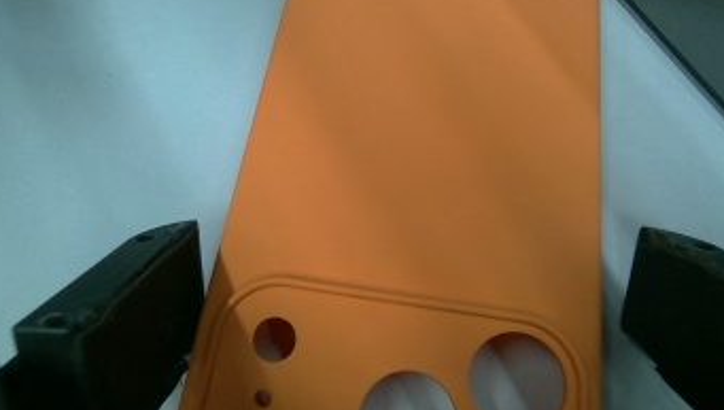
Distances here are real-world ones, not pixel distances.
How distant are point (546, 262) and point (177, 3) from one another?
0.12m

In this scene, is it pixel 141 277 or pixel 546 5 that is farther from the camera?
pixel 546 5

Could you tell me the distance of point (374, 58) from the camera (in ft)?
0.35

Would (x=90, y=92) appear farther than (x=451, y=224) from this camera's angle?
Yes

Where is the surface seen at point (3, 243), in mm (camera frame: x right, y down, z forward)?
(-82, 9, 106)

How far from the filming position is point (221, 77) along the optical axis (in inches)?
4.68

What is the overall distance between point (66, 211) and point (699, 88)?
15.8cm

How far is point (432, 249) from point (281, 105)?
0.05 metres

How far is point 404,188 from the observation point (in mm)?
95

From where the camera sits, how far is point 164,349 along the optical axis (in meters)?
0.07

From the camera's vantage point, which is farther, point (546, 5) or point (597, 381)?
point (546, 5)

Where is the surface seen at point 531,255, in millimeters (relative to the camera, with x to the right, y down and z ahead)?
(33, 10, 89)

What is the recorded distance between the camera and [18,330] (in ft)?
0.18

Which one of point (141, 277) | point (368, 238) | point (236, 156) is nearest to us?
point (141, 277)

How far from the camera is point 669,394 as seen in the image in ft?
0.30

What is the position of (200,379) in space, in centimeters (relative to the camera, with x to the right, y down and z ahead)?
(-2.9, 3.1, 8.2)

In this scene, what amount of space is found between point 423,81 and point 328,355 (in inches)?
2.43

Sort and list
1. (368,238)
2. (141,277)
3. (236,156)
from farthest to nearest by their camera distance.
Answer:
(236,156) > (368,238) > (141,277)

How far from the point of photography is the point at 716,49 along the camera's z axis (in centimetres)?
11.6

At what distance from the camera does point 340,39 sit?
0.355 feet

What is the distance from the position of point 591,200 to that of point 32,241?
123mm

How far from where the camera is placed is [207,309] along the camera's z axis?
0.280 feet

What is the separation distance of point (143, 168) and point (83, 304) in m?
0.06
